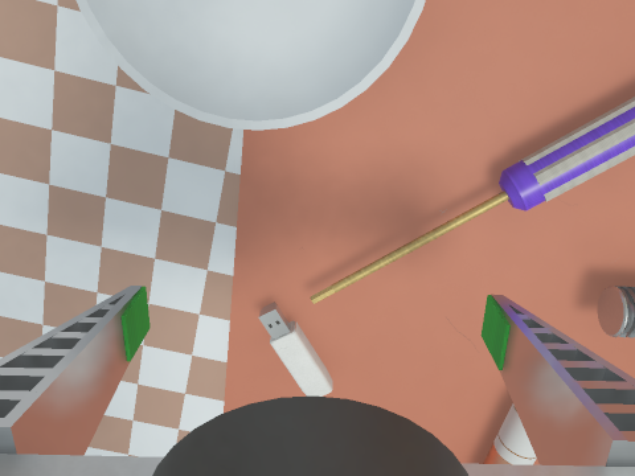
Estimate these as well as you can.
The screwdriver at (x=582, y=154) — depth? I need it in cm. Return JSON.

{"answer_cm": 17.5}

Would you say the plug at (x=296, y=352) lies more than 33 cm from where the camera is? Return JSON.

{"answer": false}

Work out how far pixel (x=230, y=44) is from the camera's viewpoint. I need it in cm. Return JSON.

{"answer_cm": 17.6}

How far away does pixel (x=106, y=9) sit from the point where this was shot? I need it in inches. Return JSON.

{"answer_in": 6.3}

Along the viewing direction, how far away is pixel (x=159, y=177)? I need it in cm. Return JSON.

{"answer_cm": 20.0}

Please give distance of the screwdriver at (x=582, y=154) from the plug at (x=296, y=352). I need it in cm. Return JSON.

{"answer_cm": 12.9}

